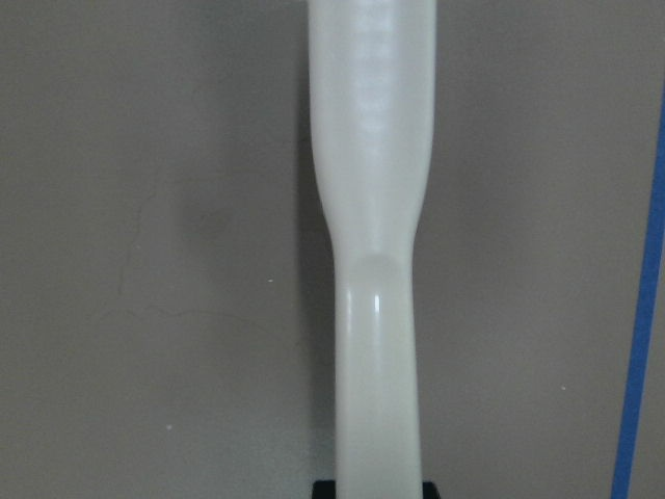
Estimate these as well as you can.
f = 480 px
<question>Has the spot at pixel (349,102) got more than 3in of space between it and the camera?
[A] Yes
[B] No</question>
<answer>[A] Yes</answer>
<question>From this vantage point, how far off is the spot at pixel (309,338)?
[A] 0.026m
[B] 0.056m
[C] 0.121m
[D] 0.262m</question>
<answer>[D] 0.262m</answer>
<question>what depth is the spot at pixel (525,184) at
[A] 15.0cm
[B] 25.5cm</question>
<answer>[B] 25.5cm</answer>
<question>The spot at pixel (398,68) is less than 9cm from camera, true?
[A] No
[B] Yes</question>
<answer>[A] No</answer>
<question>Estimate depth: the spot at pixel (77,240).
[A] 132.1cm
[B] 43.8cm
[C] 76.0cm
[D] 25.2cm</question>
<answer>[D] 25.2cm</answer>
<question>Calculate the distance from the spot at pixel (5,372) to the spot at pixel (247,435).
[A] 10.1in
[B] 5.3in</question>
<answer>[B] 5.3in</answer>
